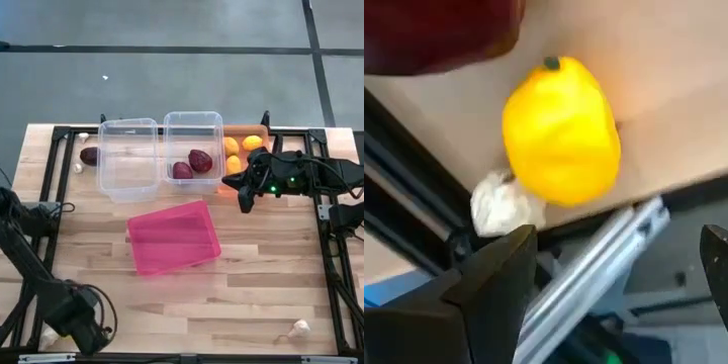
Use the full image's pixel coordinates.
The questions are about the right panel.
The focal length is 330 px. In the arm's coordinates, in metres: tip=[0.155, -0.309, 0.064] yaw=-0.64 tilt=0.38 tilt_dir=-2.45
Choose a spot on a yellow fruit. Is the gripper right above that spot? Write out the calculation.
Yellow fruit: pixel (561, 131)
Where the gripper would land: (627, 118)
Gap right in the image ≈ -0.026 m
Gap up in the image ≈ 0.015 m (as if seen from straight overhead; perspective puts the point's pixel below the landing spot)
Image right, in the arm's axes = (cos(yaw), sin(yaw)) = (cos(-0.64), sin(-0.64)) = (0.802, -0.597)
Image up, in the arm's axes = (-sin(yaw), cos(yaw)) = (0.597, 0.802)
Move = gap right × image right + gap up × image up = -0.026 × (0.802, -0.597) + 0.015 × (0.597, 0.802) = (-0.012, 0.028) m
Target = tip + move = (0.155, -0.309) + (-0.012, 0.028) = (0.143, -0.281) m
Length of the move = √((-0.012)² + 0.028²) = 0.030 m
Lined up (within 0.02 m)? 0.030 ≥ 0.02, so no
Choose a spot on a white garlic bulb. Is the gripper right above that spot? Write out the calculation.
White garlic bulb: pixel (506, 205)
Where the gripper would land: (627, 118)
Gap right in the image ≈ -0.061 m
Gap up in the image ≈ -0.038 m
Image right, in the arm's axes = (cos(yaw), sin(yaw)) = (cos(-0.64), sin(-0.64)) = (0.802, -0.597)
Image up, in the arm's axes = (-sin(yaw), cos(yaw)) = (0.597, 0.802)
Move = gap right × image right + gap up × image up = -0.061 × (0.802, -0.597) + (-0.038) × (0.597, 0.802) = (-0.072, 0.006) m
Target = tip + move = (0.155, -0.309) + (-0.072, 0.006) = (0.083, -0.303) m
Length of the move = √((-0.072)² + 0.006²) = 0.072 m
Lined up (within 0.02 m)? 0.072 ≥ 0.02, so no
